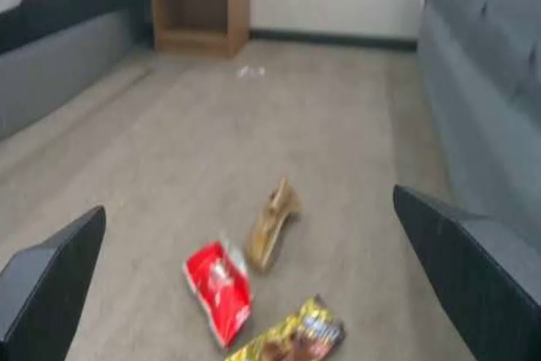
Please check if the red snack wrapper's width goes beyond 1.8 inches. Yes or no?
Yes
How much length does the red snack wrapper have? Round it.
Approx. 6 inches
